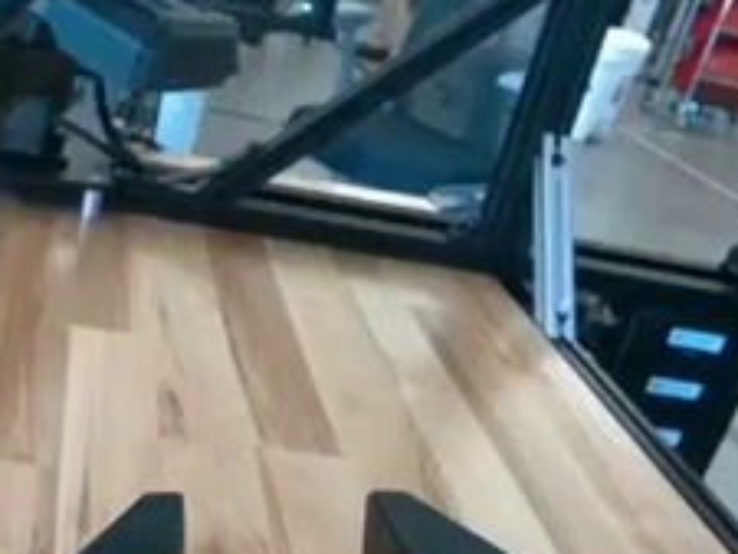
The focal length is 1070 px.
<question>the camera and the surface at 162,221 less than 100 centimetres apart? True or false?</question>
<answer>True.</answer>
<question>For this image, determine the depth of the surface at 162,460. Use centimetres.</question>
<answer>Roughly 45.6 centimetres from the viewpoint.</answer>
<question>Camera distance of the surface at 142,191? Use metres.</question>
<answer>That's 0.754 metres.</answer>
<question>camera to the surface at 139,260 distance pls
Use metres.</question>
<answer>That's 0.676 metres.</answer>
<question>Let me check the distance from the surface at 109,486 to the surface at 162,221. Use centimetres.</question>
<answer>Straight line: 35.9 centimetres.</answer>
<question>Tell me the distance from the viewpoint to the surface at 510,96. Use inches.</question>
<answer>I'd estimate 32.6 inches.</answer>
